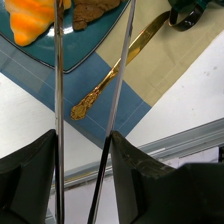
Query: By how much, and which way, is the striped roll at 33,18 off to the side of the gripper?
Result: Estimate: 6.3 cm to the left.
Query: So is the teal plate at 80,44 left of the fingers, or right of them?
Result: left
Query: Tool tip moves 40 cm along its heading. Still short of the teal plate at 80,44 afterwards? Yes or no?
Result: no
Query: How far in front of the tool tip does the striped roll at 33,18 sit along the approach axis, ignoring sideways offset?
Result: Something like 14.2 cm.
